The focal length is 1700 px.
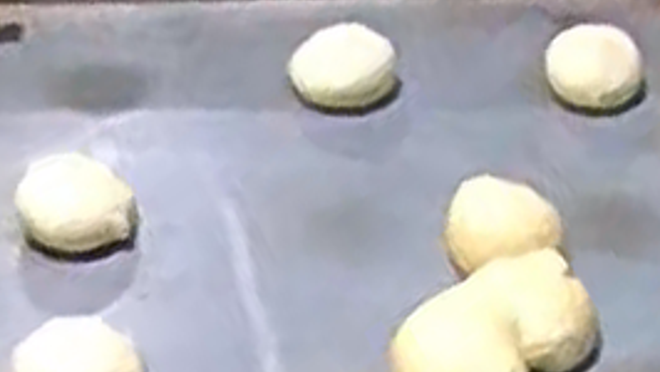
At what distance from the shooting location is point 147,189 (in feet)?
2.826

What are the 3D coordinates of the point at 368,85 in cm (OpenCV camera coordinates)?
(2.1, -5.5, 93.4)

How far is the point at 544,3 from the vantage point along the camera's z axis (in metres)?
1.013

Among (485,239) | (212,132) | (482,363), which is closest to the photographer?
(482,363)

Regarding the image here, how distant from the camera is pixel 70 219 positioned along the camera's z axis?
824mm

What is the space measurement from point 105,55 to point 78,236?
0.502ft

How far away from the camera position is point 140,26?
0.970m

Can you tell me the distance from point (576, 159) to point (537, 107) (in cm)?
4.3

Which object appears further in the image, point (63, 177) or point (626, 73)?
point (626, 73)

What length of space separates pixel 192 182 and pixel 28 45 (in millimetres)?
149

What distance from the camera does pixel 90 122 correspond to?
2.959 feet

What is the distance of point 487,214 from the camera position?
820mm

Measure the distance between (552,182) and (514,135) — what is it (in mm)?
42

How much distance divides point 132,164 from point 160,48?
4.06 inches

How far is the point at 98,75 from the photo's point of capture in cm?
93.2

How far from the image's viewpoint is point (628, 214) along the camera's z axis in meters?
0.864

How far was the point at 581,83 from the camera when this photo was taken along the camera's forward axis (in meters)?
0.927

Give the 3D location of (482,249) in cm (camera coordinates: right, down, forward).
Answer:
(7.3, 3.0, 81.8)

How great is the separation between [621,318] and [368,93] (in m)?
0.212

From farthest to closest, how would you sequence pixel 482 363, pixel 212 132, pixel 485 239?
pixel 212 132 > pixel 485 239 > pixel 482 363

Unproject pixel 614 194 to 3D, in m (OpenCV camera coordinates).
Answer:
(0.146, 0.005, 0.878)

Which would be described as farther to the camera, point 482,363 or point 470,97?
point 470,97

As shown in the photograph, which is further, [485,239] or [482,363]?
[485,239]
